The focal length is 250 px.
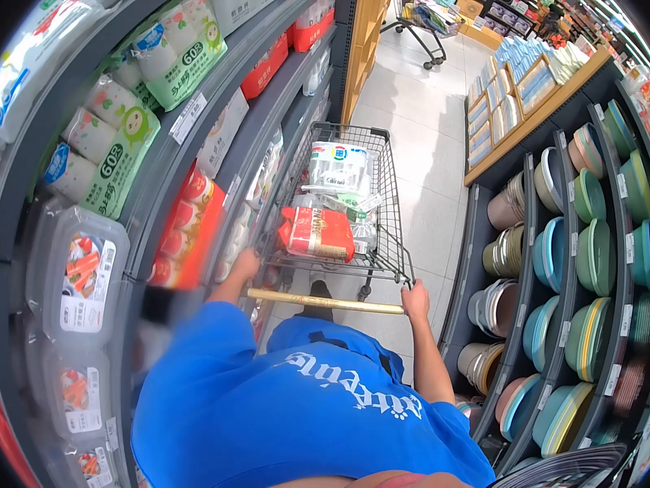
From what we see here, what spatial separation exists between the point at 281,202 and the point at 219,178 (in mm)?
617

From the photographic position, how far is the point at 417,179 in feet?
6.017

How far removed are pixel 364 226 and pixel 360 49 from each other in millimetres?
1039

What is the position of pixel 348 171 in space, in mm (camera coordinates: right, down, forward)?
(116, -357, 1202)

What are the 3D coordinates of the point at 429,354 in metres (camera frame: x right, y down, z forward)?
(0.240, 0.254, 0.501)

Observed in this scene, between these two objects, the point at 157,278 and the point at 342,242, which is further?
the point at 342,242

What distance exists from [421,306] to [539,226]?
1.015 m

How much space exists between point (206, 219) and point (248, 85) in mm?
482

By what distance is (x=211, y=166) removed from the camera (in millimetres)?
639

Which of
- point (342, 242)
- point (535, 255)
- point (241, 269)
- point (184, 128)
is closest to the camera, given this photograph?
point (184, 128)

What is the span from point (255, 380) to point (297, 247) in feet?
1.907

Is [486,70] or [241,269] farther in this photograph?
[486,70]

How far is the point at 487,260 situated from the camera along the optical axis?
152.3cm

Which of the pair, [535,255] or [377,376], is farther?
[535,255]

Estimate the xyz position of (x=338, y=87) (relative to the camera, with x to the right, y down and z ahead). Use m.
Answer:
(0.080, -0.981, 1.351)

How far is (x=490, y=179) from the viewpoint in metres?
1.517

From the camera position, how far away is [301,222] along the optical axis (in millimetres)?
935

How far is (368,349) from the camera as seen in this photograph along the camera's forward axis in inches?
22.08

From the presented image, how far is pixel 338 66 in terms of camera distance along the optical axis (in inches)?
45.74

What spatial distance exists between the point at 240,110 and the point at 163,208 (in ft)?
1.544

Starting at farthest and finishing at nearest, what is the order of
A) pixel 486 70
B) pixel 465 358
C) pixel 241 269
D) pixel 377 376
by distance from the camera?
pixel 486 70
pixel 465 358
pixel 241 269
pixel 377 376

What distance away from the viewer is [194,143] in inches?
15.14

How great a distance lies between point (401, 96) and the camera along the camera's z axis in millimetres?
2089
